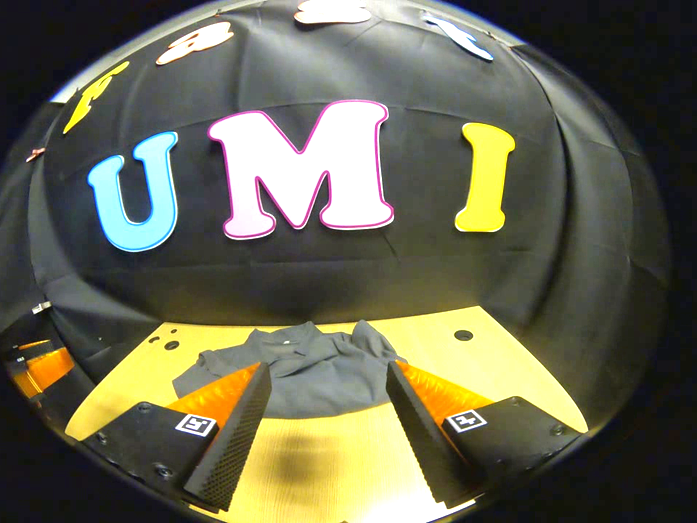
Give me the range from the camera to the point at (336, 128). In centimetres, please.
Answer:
36.8 centimetres
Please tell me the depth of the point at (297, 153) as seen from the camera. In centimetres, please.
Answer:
38.4 centimetres
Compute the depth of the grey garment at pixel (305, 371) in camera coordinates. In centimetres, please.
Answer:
45.2 centimetres
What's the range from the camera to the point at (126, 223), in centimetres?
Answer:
37.3 centimetres
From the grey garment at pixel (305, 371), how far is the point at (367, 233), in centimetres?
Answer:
36.7 centimetres
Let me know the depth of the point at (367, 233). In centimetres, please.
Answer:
49.0 centimetres
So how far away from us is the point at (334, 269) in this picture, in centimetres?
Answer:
53.4 centimetres
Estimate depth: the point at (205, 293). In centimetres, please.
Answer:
54.4 centimetres
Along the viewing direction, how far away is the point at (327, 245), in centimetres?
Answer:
49.6 centimetres
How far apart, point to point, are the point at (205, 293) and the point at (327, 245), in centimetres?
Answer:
37.2 centimetres
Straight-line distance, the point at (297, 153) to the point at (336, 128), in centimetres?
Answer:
9.3 centimetres
